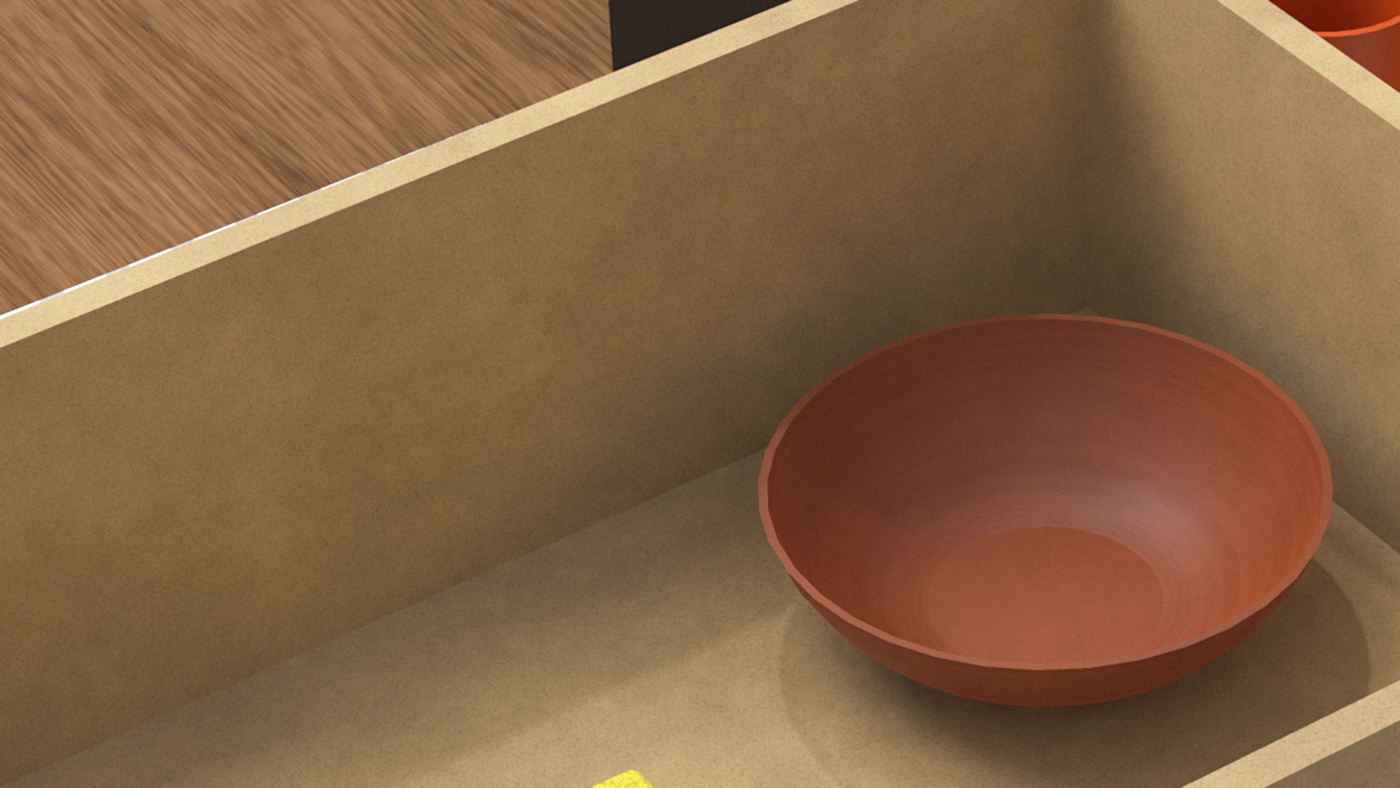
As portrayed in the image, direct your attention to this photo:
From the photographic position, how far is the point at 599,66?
3.474m

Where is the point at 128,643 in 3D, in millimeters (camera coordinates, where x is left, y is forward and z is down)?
(184, 1759, 80)

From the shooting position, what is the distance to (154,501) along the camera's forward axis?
1.735m

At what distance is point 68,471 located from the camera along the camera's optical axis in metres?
1.708

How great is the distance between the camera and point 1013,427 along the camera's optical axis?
6.072 feet

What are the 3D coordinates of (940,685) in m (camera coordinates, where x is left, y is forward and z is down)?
(-0.076, 1.730, 0.092)

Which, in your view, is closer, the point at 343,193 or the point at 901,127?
the point at 343,193

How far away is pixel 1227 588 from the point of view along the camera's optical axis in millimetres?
1793

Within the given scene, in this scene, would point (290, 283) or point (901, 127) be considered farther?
point (901, 127)

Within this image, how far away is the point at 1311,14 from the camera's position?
197.9 centimetres

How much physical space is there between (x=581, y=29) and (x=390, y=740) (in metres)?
1.774

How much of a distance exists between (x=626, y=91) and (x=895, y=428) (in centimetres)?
16.1

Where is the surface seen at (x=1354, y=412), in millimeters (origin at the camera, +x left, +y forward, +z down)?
(-218, 1813, 6)

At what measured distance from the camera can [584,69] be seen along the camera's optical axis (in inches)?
136.70

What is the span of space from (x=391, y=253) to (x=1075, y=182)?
0.933 ft

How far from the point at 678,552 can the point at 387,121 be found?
1622mm

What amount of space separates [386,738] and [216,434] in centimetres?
11.7

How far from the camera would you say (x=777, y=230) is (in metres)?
1.833

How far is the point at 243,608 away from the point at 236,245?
5.47 inches

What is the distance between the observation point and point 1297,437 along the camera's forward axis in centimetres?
179.6
